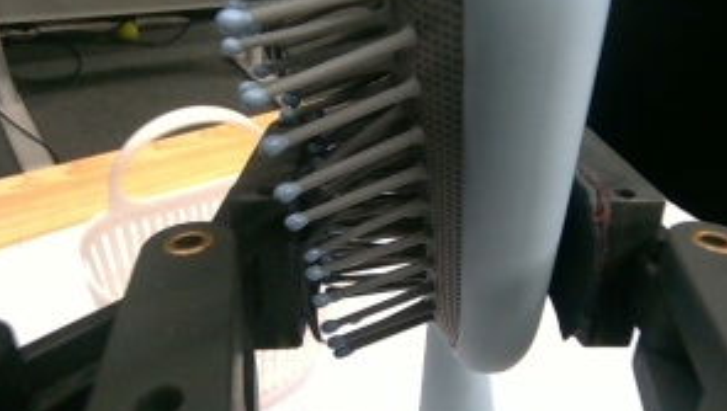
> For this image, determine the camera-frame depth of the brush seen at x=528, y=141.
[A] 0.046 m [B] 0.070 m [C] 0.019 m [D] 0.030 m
[B] 0.070 m
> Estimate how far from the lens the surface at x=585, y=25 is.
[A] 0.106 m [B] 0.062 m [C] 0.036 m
[B] 0.062 m
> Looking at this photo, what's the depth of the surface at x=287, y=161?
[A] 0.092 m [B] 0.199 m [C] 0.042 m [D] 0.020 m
[A] 0.092 m
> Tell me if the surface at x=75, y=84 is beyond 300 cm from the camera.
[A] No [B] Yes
[A] No
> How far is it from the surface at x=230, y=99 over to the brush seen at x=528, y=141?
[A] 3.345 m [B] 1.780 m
[B] 1.780 m
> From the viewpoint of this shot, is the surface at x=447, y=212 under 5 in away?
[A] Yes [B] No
[A] Yes
